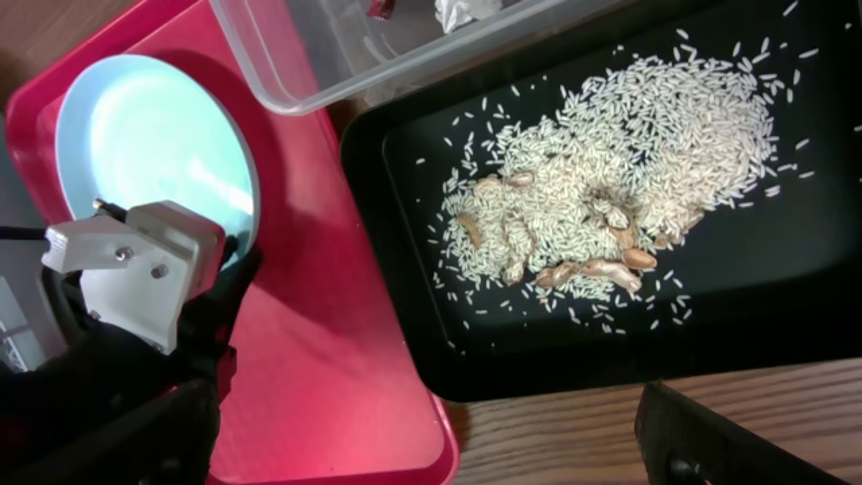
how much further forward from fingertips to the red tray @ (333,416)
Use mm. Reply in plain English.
The gripper's remaining advance to be level with the red tray @ (333,416) is 196mm.
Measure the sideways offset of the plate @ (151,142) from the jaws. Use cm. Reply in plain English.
I need to move sideways to line up with the plate @ (151,142), and the move is 21.4cm to the left.
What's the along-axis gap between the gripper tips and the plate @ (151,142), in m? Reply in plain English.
The approach-axis offset between the TCP and the plate @ (151,142) is 0.261m.
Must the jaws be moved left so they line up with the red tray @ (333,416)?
Yes.
